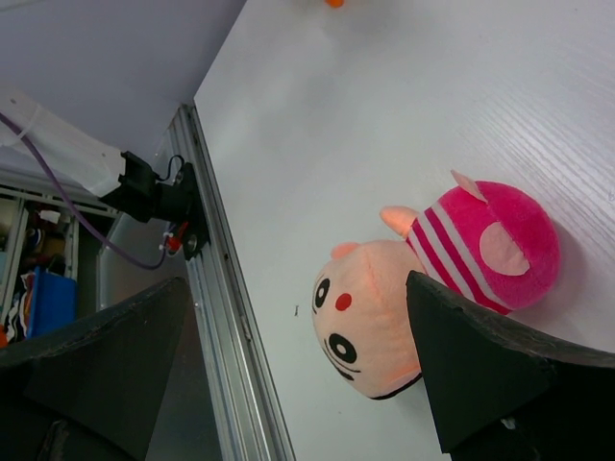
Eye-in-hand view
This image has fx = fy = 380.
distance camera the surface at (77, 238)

Approx. 2349 millimeters.

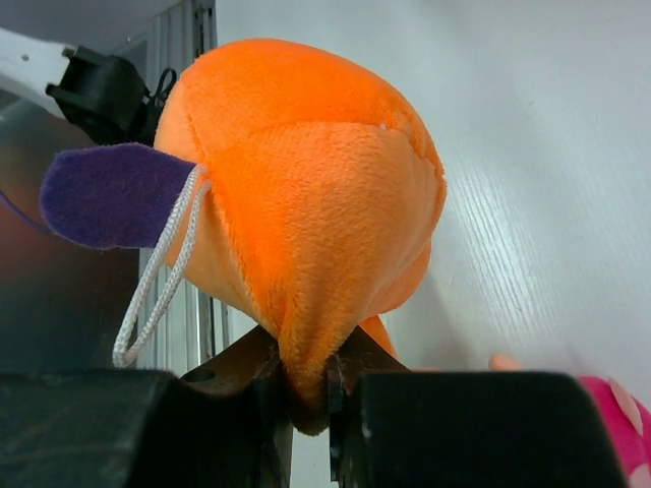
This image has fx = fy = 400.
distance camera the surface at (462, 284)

Approx. 339 millimeters.

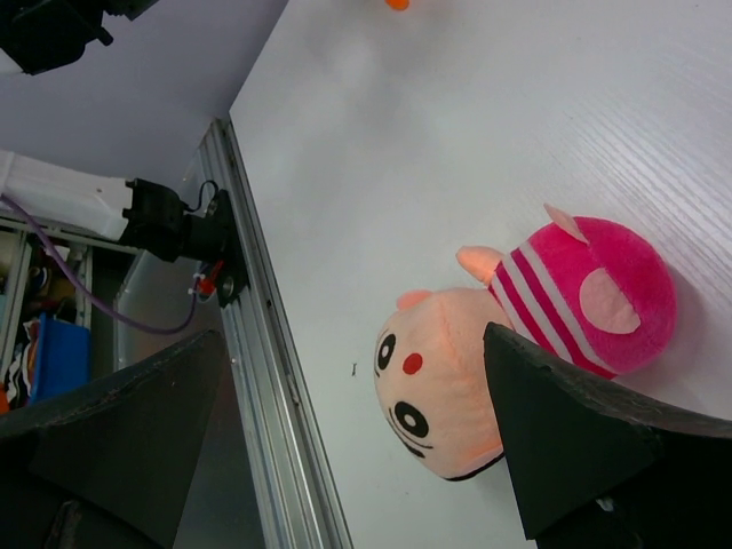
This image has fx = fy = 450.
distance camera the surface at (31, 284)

Approx. 2229 millimeters.

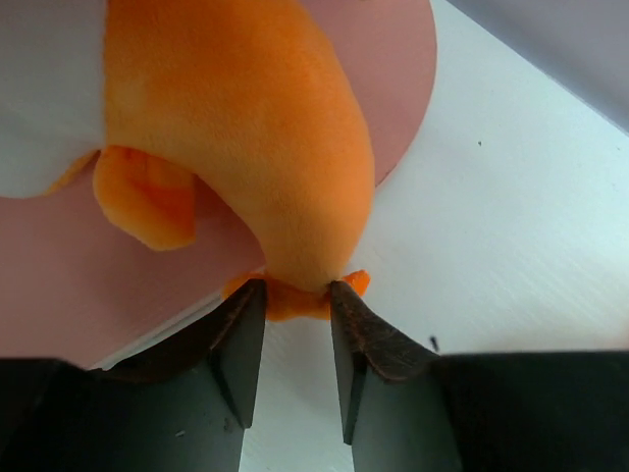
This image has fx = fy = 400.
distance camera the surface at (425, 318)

Approx. 179 millimeters.

